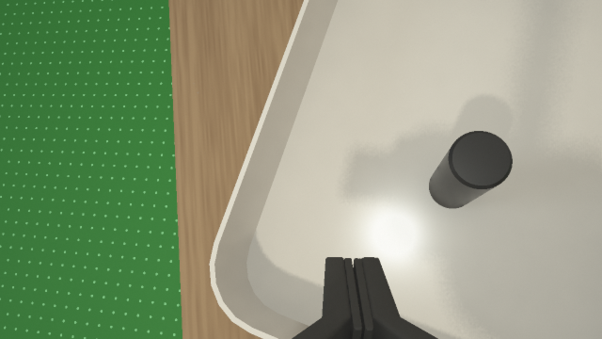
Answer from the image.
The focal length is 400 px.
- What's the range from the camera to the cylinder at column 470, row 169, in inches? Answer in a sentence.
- The camera is 7 inches from the cylinder at column 470, row 169.
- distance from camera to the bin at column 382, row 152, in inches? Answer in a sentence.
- It's roughly 10 inches from the lens.
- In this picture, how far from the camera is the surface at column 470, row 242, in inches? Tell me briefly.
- Approximately 9 inches.
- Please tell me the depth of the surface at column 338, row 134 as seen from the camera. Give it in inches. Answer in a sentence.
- The surface at column 338, row 134 sits about 10 inches away.
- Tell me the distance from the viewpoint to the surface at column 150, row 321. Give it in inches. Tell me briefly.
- Maybe 10 inches.
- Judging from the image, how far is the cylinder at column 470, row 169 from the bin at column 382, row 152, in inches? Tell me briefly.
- approx 3 inches
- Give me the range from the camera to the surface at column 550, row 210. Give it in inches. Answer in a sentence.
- The surface at column 550, row 210 sits about 9 inches away.
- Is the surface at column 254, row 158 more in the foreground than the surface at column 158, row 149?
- yes
